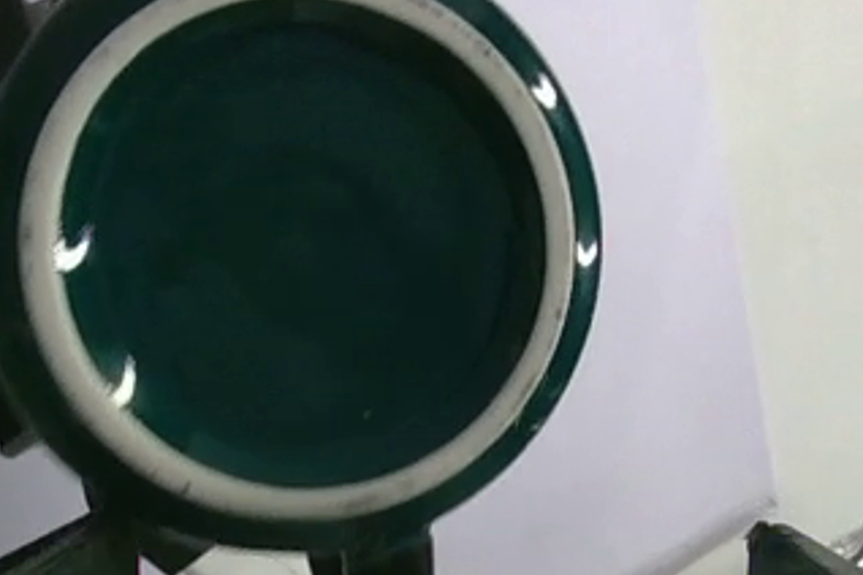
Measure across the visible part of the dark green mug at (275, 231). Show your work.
True span ≈ 8.1 cm
Edges: (15, 67), (552, 406)
Span in pixels = √((552 − 15)² + (406 − 67)²) = 635 px
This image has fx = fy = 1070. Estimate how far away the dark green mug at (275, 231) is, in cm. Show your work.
Depth = focal length × true span / span in pixels = 1070 × 8.1 / 635 = 13.6 cm
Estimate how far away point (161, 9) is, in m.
0.126
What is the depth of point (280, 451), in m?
0.148
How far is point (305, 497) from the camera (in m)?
0.142
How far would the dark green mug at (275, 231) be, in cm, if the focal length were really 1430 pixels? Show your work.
Depth = focal length × true span / span in pixels = 1430 × 8.1 / 635 = 18.2 cm
